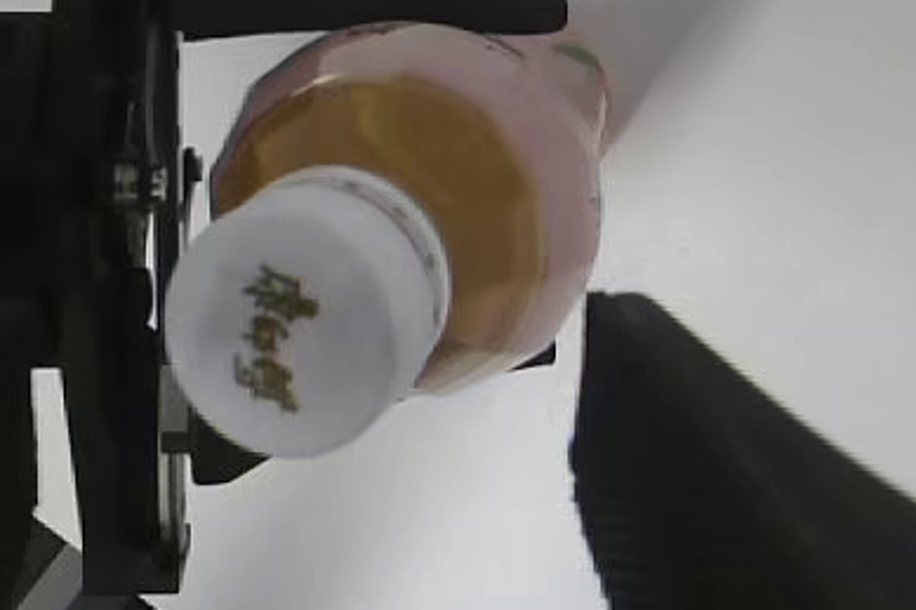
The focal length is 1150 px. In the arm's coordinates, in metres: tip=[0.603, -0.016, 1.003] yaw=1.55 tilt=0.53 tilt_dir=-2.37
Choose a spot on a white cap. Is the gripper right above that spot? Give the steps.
White cap: at (309, 297)
Where the gripper would land: (307, 381)
Gap right in the image ≈ 0.001 m
Gap up in the image ≈ 0.010 m
Image right, in the arm's axes = (cos(yaw), sin(yaw)) = (cos(1.55), sin(1.55)) = (0.021, 1.000)
Image up, in the arm's axes = (-sin(yaw), cos(yaw)) = (-1.000, 0.021)
Move = gap right × image right + gap up × image up = 0.001 × (0.021, 1.000) + 0.010 × (-1.000, 0.021) = (-0.010, 0.001) m
New position = tip + move = (0.603, -0.016) + (-0.010, 0.001) = (0.593, -0.015) m
Length of the move = √((-0.010)² + 0.001²) = 0.010 m
Lined up (within 0.02 m)? 0.010 < 0.02, so yes
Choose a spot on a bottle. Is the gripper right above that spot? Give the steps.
Bottle: at (399, 241)
Where the gripper would land: (307, 381)
Gap right in the image ≈ 0.008 m
Gap up in the image ≈ 0.014 m
Image right, in the arm's axes = (cos(yaw), sin(yaw)) = (cos(1.55), sin(1.55)) = (0.021, 1.000)
Image up, in the arm's axes = (-sin(yaw), cos(yaw)) = (-1.000, 0.021)
Move = gap right × image right + gap up × image up = 0.008 × (0.021, 1.000) + 0.014 × (-1.000, 0.021) = (-0.014, 0.008) m
New position = tip + move = (0.603, -0.016) + (-0.014, 0.008) = (0.589, -0.008) m
Length of the move = √((-0.014)² + 0.008²) = 0.016 m
Lined up (within 0.02 m)? 0.016 < 0.02, so yes
